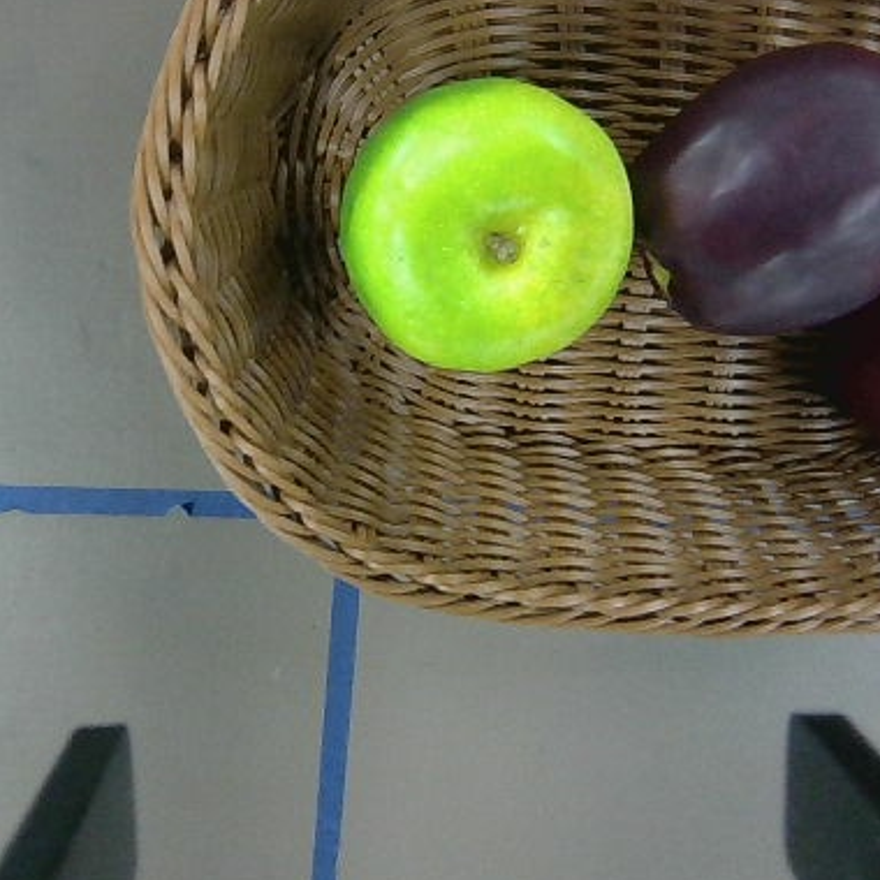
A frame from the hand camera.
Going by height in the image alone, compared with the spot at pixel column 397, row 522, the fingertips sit lower.
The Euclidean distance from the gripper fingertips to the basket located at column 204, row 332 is 15.5 centimeters.
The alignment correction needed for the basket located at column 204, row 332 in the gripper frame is 5.7 centimeters left and 5.0 centimeters up.
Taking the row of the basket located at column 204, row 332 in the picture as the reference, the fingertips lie below it.
